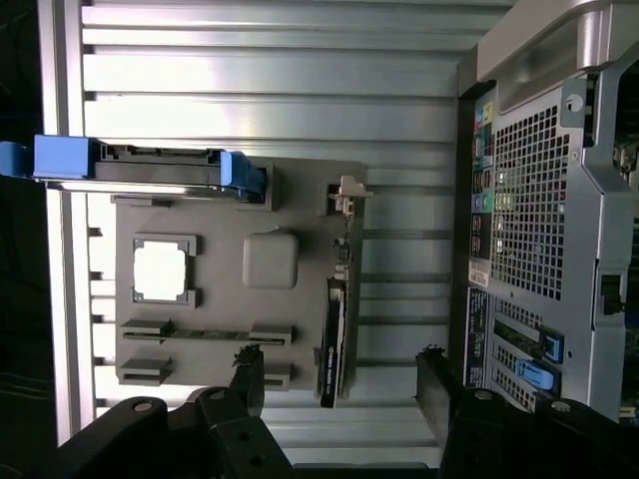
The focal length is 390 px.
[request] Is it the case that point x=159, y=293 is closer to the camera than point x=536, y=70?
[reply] No.
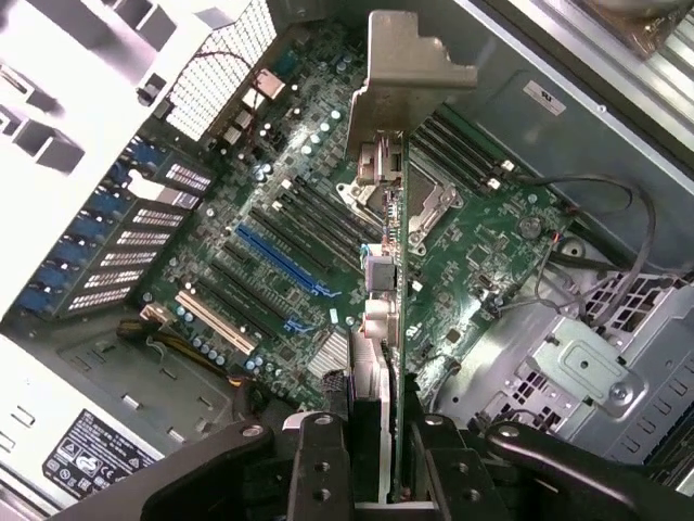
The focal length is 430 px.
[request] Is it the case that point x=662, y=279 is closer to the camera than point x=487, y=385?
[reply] Yes.
